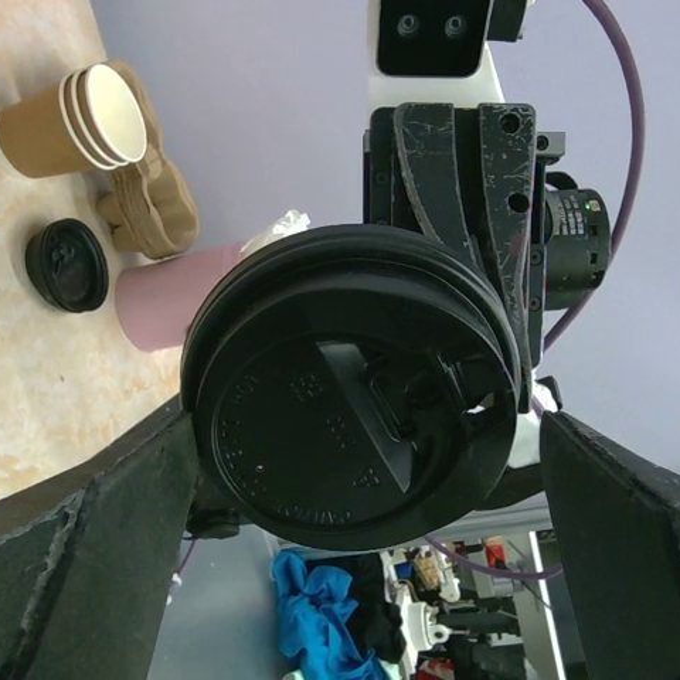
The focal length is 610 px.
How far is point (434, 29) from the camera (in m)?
0.232
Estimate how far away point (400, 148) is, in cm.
22.2
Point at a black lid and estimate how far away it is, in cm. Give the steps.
Location: (63, 258)
Edges: (47, 227), (88, 309)
Size in pixels = √((88 − 47)² + (309 − 227)²) = 92 px
Real size ≈ 8.7 cm
Distance = focal length × real size / size in pixels = 610 × 8.7 / 92 = 57.7 cm
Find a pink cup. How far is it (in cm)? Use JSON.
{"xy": [163, 289], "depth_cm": 69.3}
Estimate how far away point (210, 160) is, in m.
0.878
